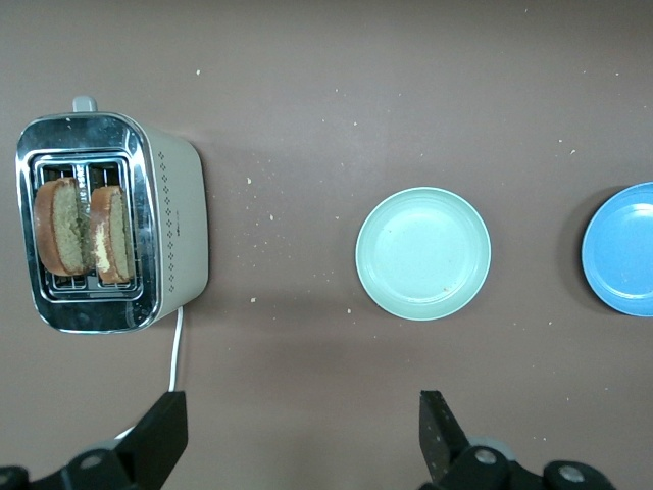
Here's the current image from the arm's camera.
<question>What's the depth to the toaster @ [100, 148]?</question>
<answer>Approximately 42.4 centimeters.</answer>
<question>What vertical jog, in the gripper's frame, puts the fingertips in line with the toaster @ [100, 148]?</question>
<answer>Roughly 14.8 centimeters up.</answer>
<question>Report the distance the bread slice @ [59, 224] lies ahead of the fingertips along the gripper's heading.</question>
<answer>Roughly 24.5 centimeters ahead of the tips.</answer>
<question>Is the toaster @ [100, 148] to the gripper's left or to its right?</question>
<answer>Looks like left.</answer>
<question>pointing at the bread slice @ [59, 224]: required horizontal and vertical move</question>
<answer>26.8 centimeters left and 6.7 centimeters up should do it.</answer>
